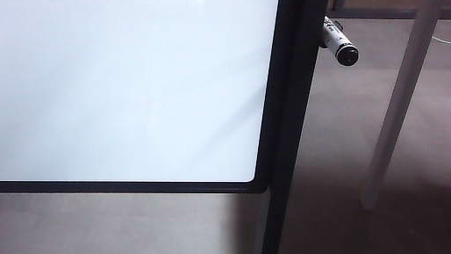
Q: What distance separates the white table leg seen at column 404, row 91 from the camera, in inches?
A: 46.0
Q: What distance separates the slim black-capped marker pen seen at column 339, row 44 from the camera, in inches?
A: 12.5
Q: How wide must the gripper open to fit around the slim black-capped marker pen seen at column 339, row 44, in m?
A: 0.017
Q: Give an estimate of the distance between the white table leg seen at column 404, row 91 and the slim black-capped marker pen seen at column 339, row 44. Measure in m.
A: 1.002
